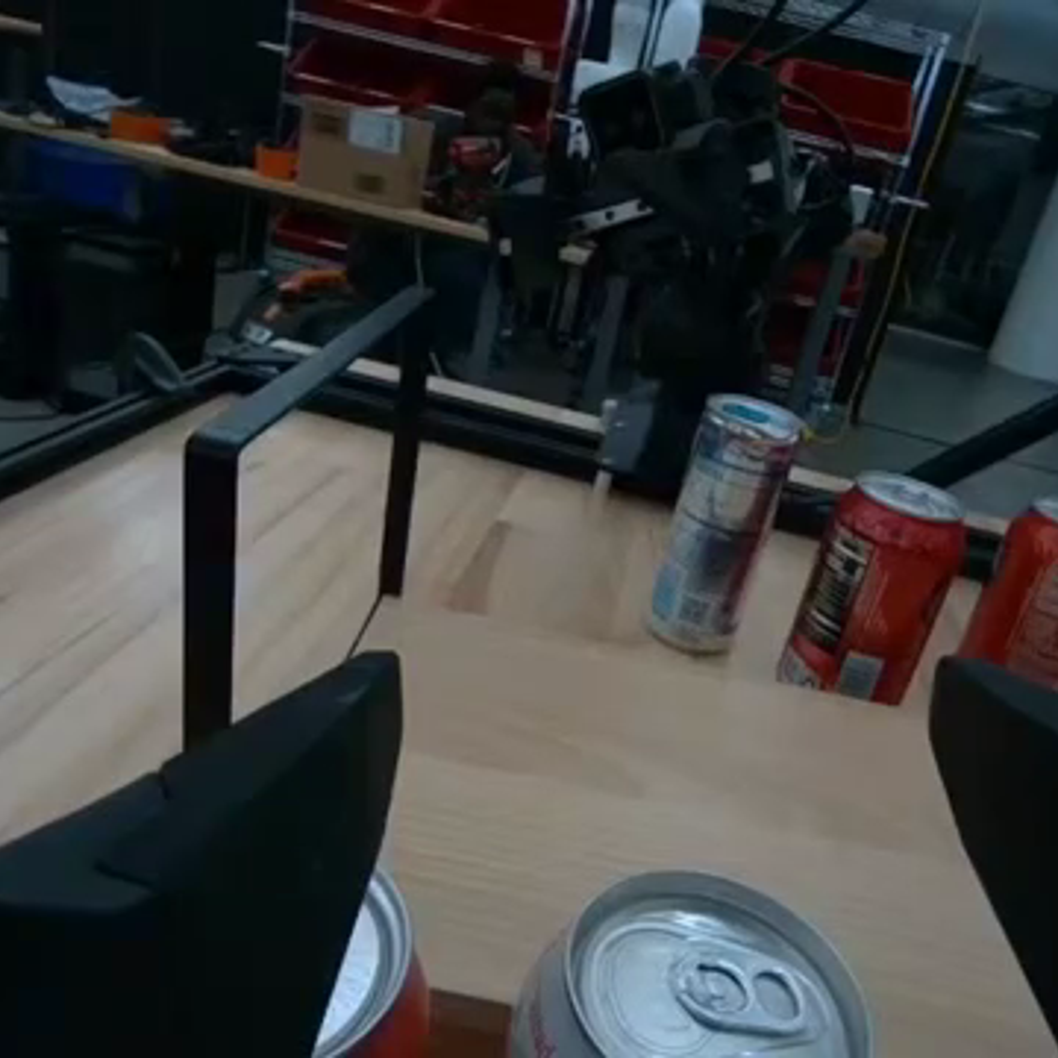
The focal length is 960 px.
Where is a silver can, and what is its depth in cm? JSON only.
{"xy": [689, 971], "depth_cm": 16.9}
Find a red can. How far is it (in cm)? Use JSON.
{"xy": [891, 553], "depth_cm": 44.9}
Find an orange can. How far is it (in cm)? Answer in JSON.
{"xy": [395, 994], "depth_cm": 15.2}
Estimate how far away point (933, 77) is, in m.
4.243
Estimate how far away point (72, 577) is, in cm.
46.6
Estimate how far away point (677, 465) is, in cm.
73.5
